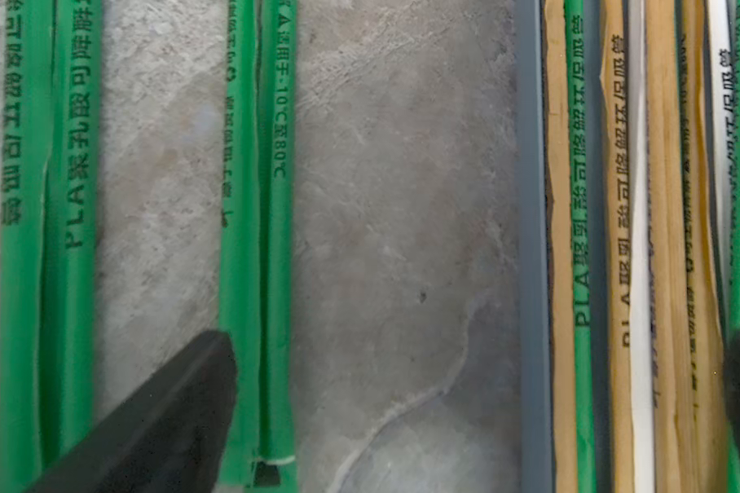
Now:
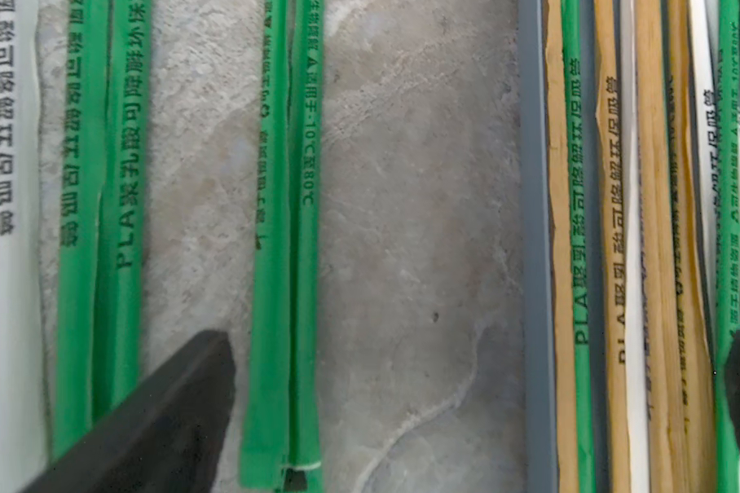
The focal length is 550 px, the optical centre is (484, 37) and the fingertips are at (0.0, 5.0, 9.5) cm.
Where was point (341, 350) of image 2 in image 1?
[319, 334]
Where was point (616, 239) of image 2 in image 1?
[621, 212]
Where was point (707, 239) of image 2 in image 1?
[721, 212]
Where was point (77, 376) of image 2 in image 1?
[23, 366]
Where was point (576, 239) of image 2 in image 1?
[577, 213]
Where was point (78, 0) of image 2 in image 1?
out of view
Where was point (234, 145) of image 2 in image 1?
[198, 112]
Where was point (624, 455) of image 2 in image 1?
[628, 445]
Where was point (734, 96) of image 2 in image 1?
out of view
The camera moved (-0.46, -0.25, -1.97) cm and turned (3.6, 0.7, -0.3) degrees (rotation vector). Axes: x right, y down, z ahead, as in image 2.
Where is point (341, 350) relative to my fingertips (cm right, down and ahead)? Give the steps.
Same point in image 1: (319, 334)
Lens distortion: small
With the camera's turn undone = (319, 334) rotated by (-3.6, -0.7, 0.3) degrees = (304, 381)
Shift in x = 304 - 341 = -37 px
Pixels from centre = 304 - 484 = -180 px
Depth = (focal length × move right - pixels from centre × move ahead) / shift = (550 × (-0.46) - (-180) × (-1.97)) / (-37) = (-253 - 354.6) / (-37) = -607.6 / (-37) = 16.4 cm
Right of the camera ≈ -4.3 cm
Down from the camera ≈ 8.7 cm
From the fingertips = (right, down, depth) - fingertips = (-4.3, 8.7, 16.4) - (0.0, 5.0, 9.5) = (-4.3, 3.7, 6.9) cm
Would closing now pinch that exact spot? no
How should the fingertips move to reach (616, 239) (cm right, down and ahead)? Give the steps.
Same point in image 1: (621, 212)
Lens distortion: small, but non-square pixels can throw off triangulation
Depth ≈ 18.5 cm
Right of the camera ≈ 4.4 cm
Down from the camera ≈ 6.4 cm
From the fingertips = (right, down, depth) - fingertips = (4.4, 6.4, 18.5) - (0.0, 5.0, 9.5) = (4.4, 1.4, 9.0) cm
Would closing now pinch that exact spot? no
